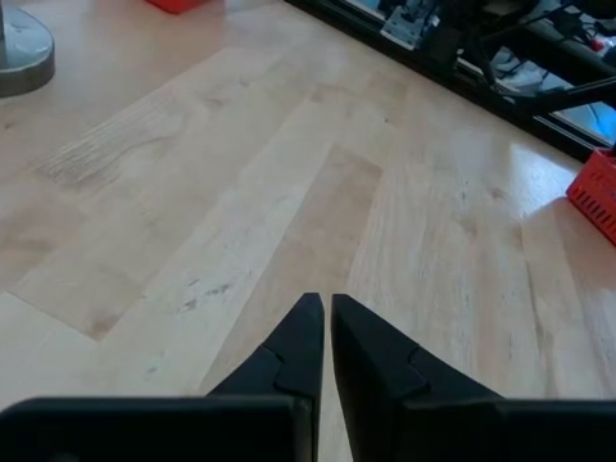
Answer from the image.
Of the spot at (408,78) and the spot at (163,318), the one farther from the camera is the spot at (408,78).
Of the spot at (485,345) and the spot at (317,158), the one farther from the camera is the spot at (317,158).
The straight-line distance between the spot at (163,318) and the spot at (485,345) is 0.20 meters.
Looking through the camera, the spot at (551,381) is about 0.27 meters away.
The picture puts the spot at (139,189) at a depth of 0.24 meters.
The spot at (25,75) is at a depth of 0.25 meters.
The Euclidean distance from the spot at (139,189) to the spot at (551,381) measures 0.28 meters.
